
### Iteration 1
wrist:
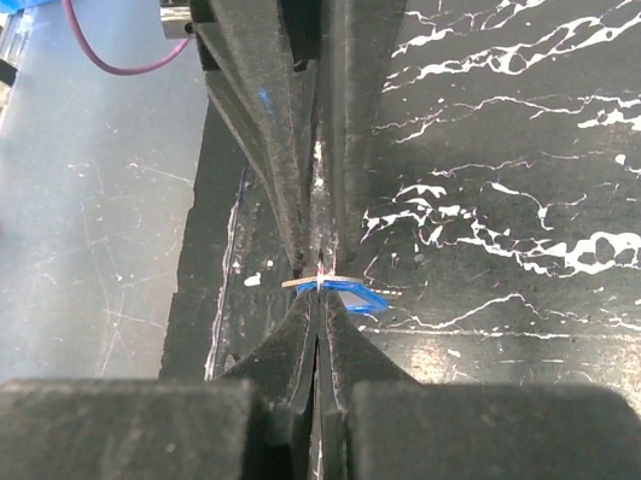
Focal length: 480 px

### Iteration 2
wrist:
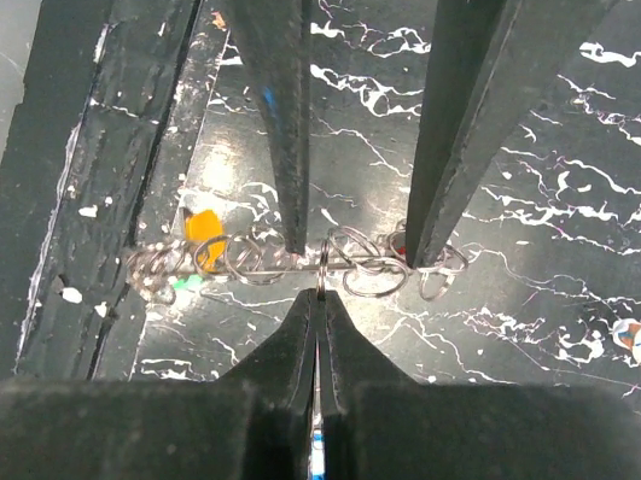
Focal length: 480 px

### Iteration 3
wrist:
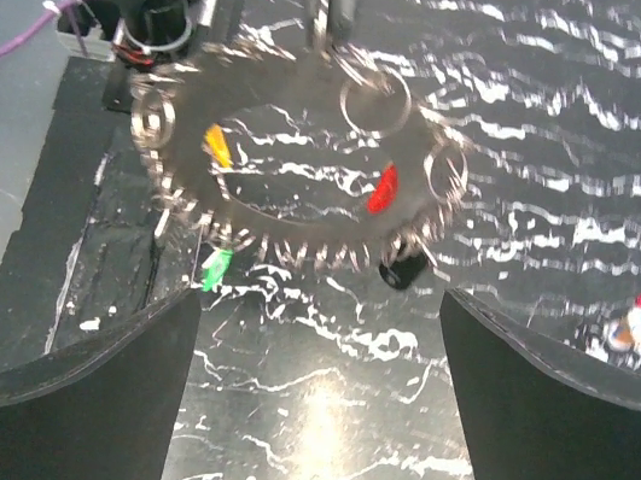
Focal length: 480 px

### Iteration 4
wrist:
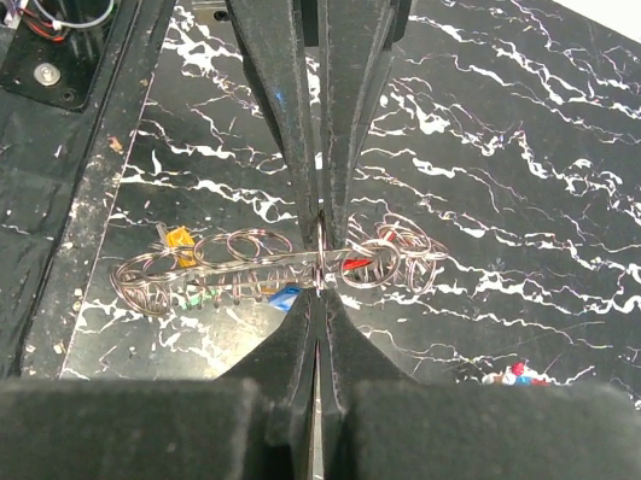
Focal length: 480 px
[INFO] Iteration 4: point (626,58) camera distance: 64.9 cm
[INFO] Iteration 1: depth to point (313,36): 16.2 cm
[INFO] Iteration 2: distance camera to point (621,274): 40.7 cm
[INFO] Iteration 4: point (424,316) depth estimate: 48.7 cm
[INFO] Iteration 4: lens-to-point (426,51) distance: 54.1 cm
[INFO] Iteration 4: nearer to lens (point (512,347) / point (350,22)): Point (350,22)
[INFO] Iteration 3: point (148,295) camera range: 40.8 cm
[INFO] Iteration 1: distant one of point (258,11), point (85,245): Point (85,245)
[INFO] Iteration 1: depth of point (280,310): 37.6 cm
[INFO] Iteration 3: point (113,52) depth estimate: 47.0 cm
